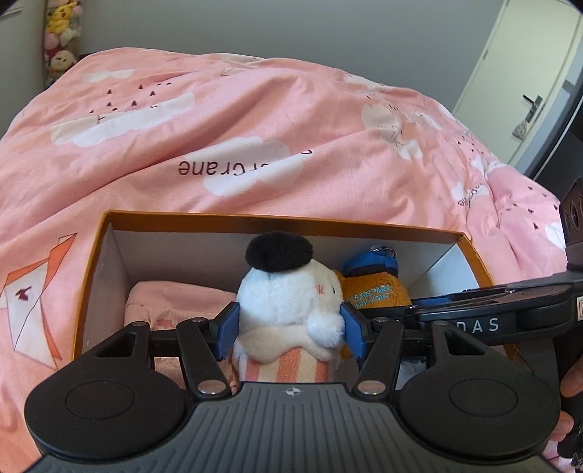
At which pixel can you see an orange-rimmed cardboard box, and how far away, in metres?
[98, 255], 0.123 metres

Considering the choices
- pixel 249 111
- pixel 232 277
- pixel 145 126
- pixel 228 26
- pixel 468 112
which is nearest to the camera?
pixel 232 277

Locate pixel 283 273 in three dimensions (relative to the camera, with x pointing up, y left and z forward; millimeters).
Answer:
(-15, 4, 136)

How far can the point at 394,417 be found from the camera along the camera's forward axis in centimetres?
5.1

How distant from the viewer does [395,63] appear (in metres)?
1.586

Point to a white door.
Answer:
(528, 73)

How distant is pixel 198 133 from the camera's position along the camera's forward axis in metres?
0.299

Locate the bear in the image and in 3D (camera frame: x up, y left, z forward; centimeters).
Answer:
[371,287], at (-3.2, -5.7, 18.8)

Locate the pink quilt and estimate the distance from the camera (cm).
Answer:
(255,127), 34.2 cm

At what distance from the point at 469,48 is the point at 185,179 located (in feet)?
8.258

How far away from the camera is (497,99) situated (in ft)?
4.902

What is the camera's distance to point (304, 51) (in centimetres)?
145.3

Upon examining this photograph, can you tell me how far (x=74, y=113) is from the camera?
338 millimetres

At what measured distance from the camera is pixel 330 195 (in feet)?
1.088

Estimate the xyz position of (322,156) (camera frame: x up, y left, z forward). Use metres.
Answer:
(0.112, -0.038, 0.339)

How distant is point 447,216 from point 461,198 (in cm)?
12.9

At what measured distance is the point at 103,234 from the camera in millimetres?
131

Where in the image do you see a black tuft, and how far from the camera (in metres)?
(279,251), 0.136 metres

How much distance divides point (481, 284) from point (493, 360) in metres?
0.177

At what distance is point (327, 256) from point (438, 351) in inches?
5.44

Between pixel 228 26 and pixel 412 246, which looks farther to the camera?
pixel 228 26

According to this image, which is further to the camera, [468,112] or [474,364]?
[468,112]
